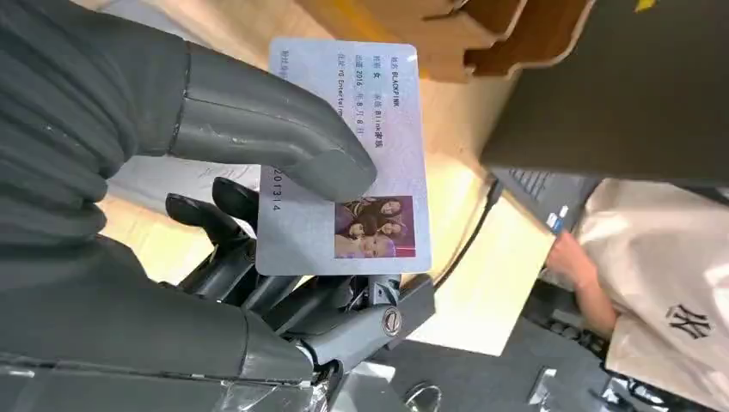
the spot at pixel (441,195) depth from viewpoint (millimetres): 376
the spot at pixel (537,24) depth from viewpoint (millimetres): 210
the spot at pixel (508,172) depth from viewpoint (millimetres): 407
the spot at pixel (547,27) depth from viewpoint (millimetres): 205
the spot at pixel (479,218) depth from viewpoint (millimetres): 424
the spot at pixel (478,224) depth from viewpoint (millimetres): 420
